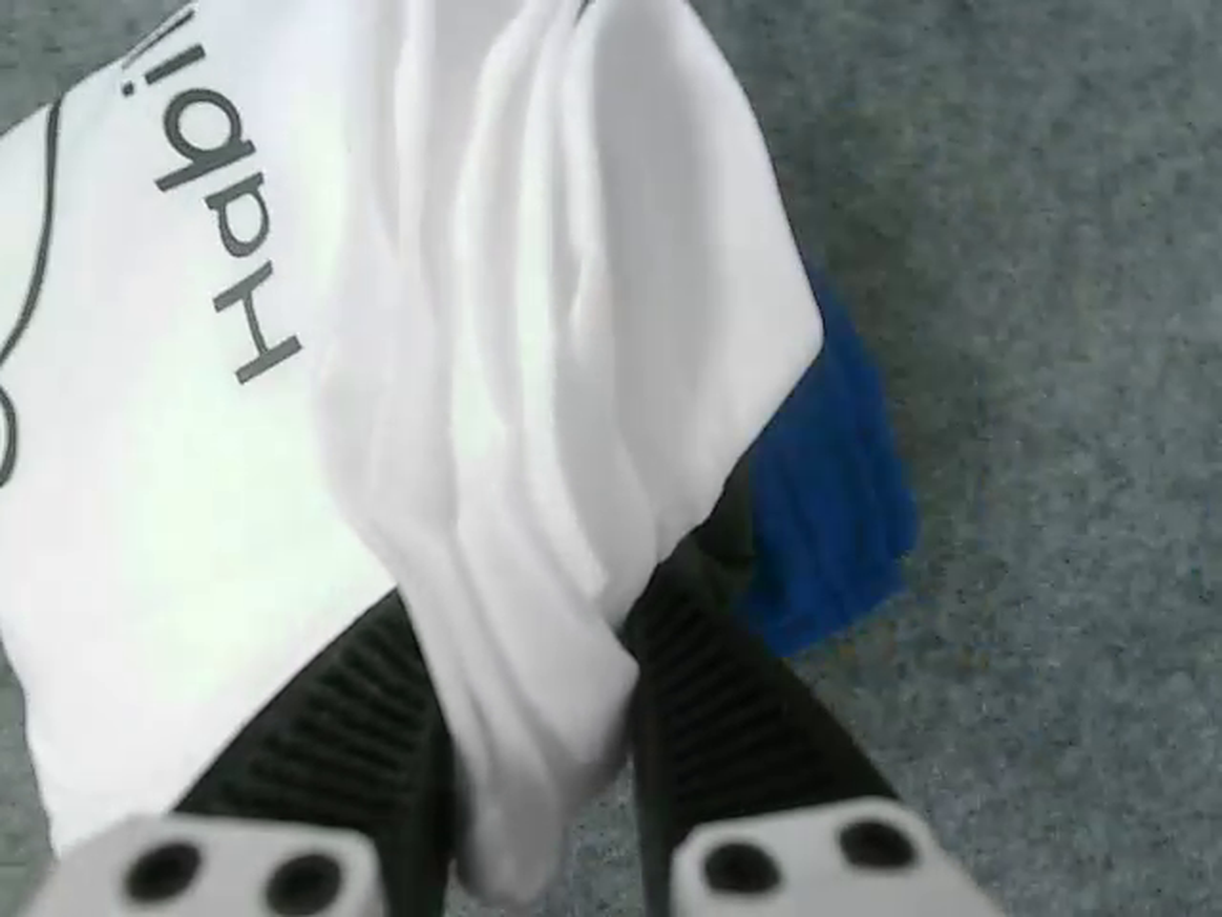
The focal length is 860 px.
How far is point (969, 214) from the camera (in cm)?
21.9
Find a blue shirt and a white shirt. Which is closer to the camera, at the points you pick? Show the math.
Blue shirt: pixel (833, 499), depth ≈ 19.7 cm
White shirt: pixel (478, 381), depth ≈ 10.8 cm
Comparison: 10.8 < 19.7
Answer: white shirt
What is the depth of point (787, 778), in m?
0.087
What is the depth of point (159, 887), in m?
0.071
